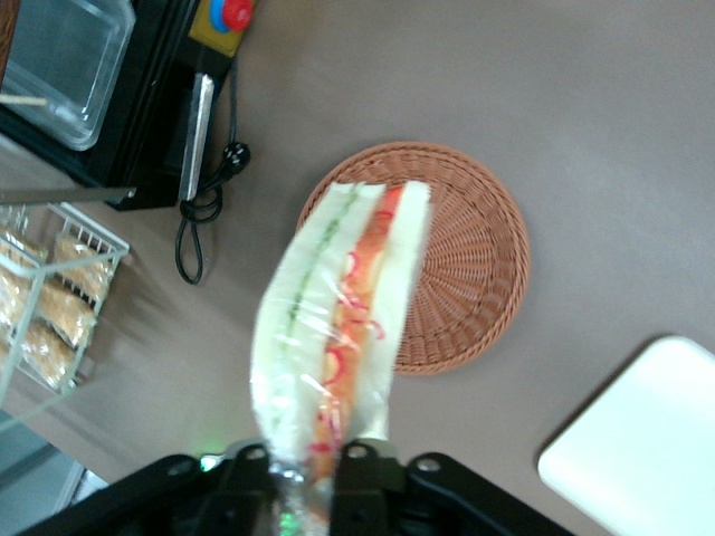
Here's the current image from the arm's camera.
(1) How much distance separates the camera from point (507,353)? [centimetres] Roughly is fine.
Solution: 59 cm.
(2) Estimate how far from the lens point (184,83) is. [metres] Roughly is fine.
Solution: 0.53 m.
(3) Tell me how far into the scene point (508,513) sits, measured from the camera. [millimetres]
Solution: 96 mm.
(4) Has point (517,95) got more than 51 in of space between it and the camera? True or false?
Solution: False.
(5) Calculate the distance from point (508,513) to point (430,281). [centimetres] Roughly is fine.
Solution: 49 cm.
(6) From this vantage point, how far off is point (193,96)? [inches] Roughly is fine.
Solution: 20 in.
